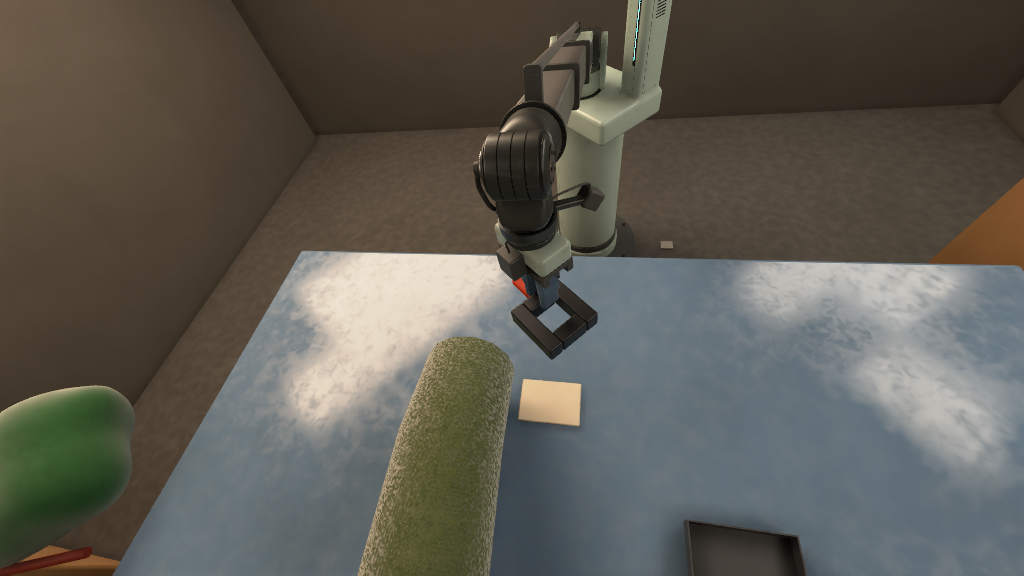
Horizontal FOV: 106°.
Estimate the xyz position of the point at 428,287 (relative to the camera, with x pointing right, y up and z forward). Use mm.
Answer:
(-249, 1, 1165)

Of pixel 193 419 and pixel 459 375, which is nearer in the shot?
pixel 459 375

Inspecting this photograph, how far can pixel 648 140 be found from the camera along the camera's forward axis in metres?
2.51

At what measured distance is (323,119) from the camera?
9.894 feet

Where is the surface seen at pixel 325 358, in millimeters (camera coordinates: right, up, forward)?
(-512, -193, 1073)

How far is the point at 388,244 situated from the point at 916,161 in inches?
115.25

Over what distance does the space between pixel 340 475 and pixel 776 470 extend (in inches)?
36.19

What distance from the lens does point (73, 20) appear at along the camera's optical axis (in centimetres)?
163.6

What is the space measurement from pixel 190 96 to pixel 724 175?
2983 millimetres

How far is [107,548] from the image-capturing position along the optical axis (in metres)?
1.54

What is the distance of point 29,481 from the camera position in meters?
0.77

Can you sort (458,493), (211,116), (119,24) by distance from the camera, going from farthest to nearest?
1. (211,116)
2. (119,24)
3. (458,493)

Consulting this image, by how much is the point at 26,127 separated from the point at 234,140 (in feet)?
3.06

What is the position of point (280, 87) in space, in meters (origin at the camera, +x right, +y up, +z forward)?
(-1.605, 1.390, 2.711)

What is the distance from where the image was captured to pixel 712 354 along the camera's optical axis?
0.92 meters

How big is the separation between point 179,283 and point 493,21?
7.478 feet

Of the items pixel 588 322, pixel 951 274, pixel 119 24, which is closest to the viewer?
pixel 588 322

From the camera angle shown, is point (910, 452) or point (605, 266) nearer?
point (910, 452)

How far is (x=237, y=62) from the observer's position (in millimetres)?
2383

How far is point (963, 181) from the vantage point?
1.97 meters

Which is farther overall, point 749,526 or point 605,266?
point 605,266

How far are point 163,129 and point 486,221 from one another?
1.71 m

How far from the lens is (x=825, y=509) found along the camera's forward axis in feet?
2.38
